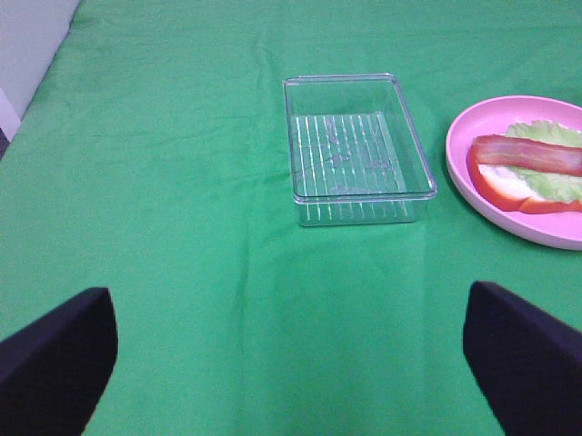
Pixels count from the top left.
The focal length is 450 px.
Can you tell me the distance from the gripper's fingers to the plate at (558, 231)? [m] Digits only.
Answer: 0.407
